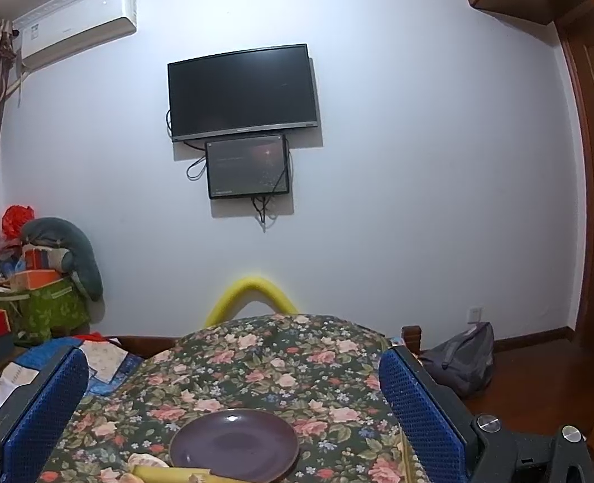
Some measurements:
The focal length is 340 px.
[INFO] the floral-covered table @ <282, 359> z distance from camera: 78 cm
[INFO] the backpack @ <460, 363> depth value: 140 cm
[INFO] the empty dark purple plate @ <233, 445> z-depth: 46 cm
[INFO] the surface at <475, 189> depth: 168 cm
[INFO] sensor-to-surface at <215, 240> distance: 173 cm
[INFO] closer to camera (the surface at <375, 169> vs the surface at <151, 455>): The surface at <151, 455>
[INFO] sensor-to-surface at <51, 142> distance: 166 cm
